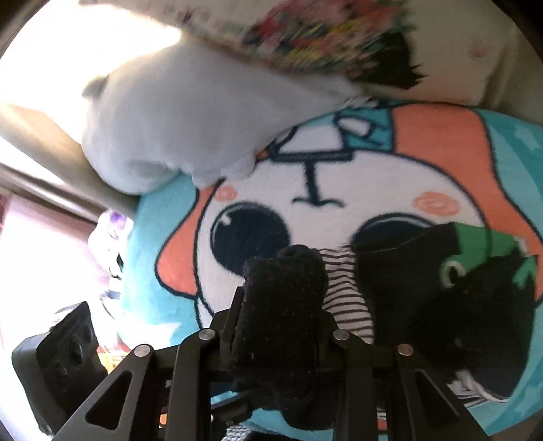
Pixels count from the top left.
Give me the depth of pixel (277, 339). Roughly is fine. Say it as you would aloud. Seven centimetres.
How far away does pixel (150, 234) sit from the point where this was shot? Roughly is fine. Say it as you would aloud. Thirty-three centimetres.
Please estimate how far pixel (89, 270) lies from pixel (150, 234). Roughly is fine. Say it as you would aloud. One hundred twenty-nine centimetres.
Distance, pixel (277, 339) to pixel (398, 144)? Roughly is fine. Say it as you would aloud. Twenty-two centimetres.
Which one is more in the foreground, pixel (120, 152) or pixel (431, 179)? Pixel (431, 179).
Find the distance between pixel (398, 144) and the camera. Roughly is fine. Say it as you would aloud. Twenty centimetres.
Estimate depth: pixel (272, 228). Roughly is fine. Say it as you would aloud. Twenty-three centimetres.
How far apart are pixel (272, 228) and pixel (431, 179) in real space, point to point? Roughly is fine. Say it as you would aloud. Eighteen centimetres.
